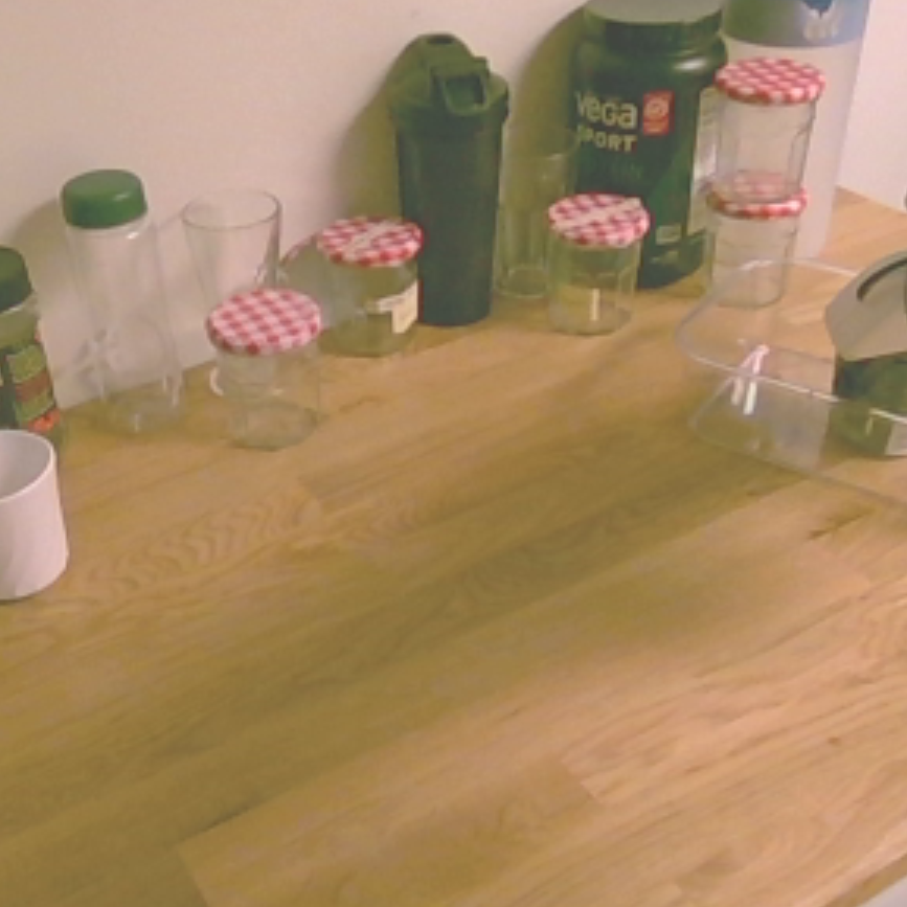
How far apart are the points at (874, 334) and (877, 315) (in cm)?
1.6
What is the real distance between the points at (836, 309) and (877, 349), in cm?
3.5
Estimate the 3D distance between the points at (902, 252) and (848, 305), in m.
0.04
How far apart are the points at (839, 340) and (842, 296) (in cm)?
2.6
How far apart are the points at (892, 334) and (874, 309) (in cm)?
2.8
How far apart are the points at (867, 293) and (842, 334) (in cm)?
4.0
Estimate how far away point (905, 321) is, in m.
0.71
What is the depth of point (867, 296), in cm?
69.9
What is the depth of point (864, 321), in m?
0.71
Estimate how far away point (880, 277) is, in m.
0.68
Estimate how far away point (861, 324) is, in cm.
71.4
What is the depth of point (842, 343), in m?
0.73
